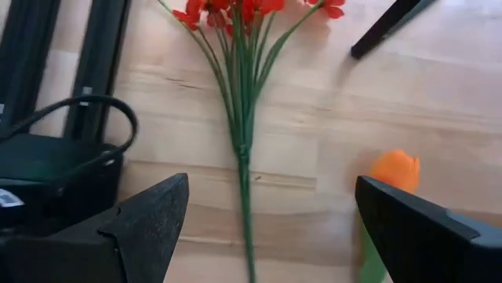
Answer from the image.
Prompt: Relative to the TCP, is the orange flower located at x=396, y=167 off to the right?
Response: Yes

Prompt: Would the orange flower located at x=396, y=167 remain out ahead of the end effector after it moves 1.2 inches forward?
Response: Yes

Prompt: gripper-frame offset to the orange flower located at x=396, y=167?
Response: Right: 3.9 inches, down: 1.1 inches, forward: 3.1 inches

